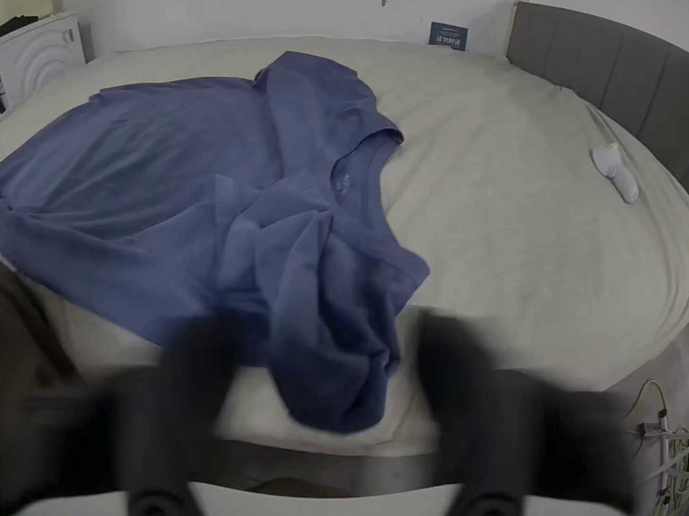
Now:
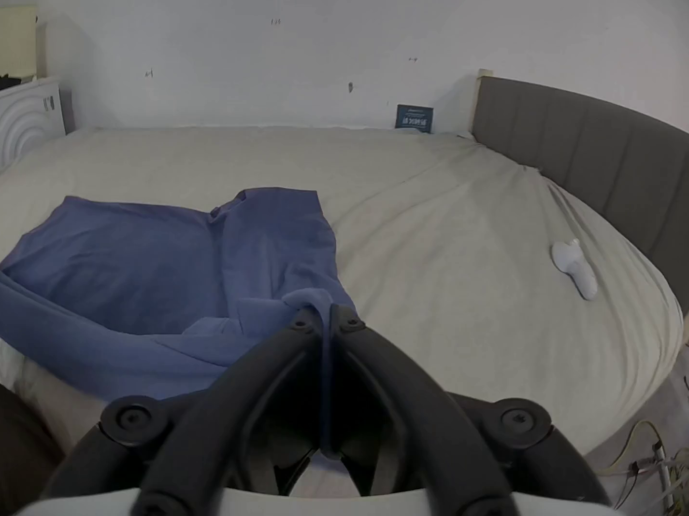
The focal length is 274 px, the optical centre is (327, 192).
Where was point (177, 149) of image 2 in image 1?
[206, 55]
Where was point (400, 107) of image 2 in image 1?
[434, 25]
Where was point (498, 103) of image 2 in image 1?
[534, 28]
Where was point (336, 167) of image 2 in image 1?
[373, 62]
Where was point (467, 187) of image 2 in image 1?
[506, 89]
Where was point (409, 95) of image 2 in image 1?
[443, 14]
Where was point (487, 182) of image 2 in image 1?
[525, 90]
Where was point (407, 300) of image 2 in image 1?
[459, 160]
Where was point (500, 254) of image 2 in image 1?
[544, 143]
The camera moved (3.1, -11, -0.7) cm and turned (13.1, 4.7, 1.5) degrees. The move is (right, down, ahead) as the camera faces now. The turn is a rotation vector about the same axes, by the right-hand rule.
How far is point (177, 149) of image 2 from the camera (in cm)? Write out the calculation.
Match in image 1: (206, 55)
Lens distortion: too large to triangulate
Depth ~ 79.0 cm
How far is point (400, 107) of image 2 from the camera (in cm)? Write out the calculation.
Match in image 1: (434, 25)
Lens distortion: too large to triangulate
Depth ~ 120.6 cm
